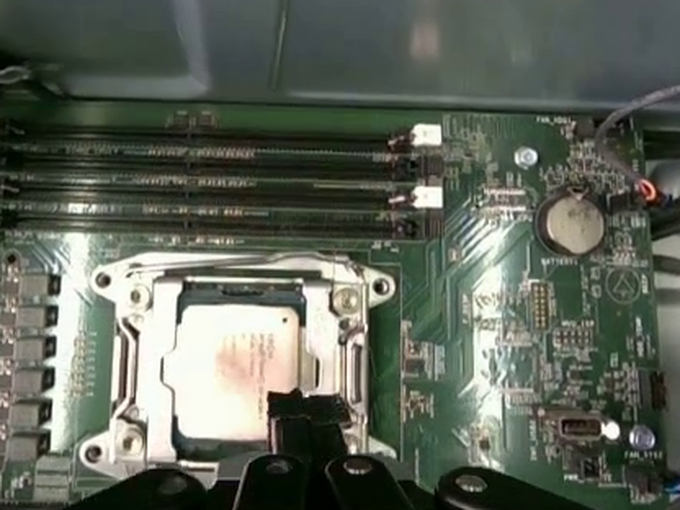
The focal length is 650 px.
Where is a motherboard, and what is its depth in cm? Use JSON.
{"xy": [64, 293], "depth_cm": 21.8}
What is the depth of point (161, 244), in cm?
22.1
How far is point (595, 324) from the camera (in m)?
0.221
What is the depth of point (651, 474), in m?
0.206
